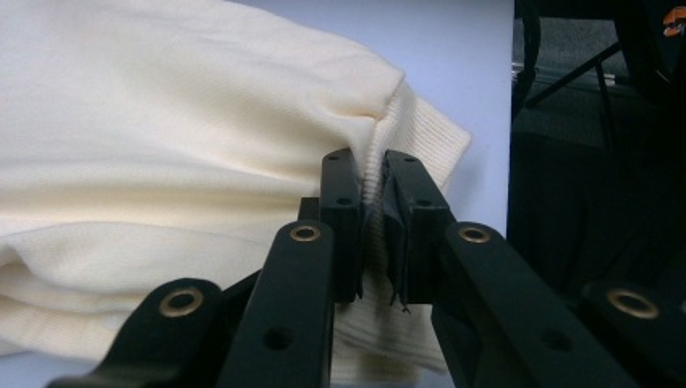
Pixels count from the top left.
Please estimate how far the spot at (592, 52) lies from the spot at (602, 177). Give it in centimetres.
111.2 centimeters
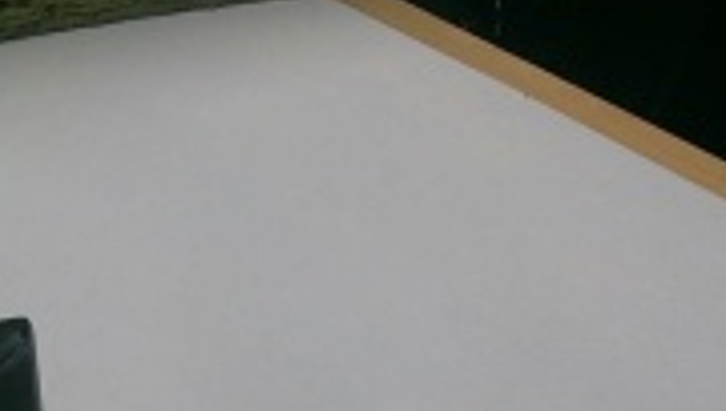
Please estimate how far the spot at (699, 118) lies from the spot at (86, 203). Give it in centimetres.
168.1 centimeters
